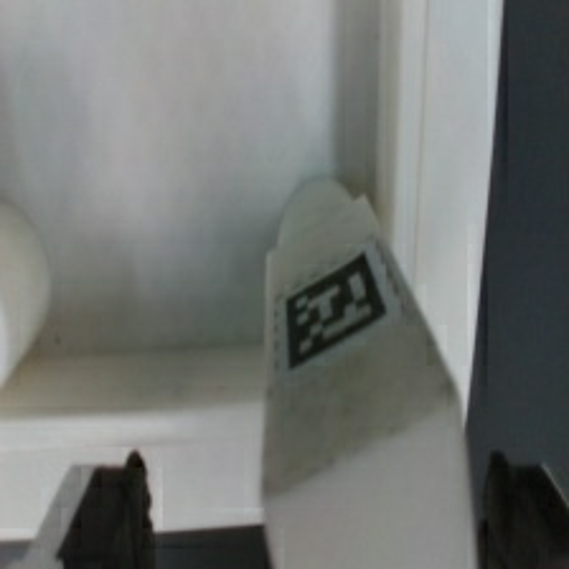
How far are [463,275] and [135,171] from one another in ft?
0.361

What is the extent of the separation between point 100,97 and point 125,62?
0.011m

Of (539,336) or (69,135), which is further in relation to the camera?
(539,336)

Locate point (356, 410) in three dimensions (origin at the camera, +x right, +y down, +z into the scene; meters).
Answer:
(0.012, 0.013, 0.068)

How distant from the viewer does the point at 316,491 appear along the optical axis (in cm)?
6.4

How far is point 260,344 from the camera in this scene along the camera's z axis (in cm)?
15.4

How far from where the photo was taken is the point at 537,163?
148mm

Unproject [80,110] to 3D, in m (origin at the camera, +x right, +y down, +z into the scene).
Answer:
(-0.070, -0.032, 0.135)

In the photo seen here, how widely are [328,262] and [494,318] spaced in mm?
90

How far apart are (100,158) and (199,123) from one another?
1.37 inches

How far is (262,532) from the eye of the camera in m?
0.174

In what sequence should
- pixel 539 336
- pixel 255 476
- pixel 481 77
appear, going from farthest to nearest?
1. pixel 539 336
2. pixel 255 476
3. pixel 481 77

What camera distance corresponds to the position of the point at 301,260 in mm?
111

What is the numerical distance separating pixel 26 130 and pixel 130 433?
6.7cm

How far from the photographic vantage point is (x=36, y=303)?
13.9 cm

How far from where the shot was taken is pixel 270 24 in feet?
0.433

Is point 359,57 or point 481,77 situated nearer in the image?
point 481,77

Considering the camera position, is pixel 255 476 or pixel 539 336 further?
pixel 539 336

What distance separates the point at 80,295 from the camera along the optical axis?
0.147 meters

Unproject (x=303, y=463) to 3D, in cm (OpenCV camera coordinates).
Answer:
(0.2, 1.7, 6.6)

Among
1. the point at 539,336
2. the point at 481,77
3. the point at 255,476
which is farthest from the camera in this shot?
the point at 539,336

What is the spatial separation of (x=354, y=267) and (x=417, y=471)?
0.130ft

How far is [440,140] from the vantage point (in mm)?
115
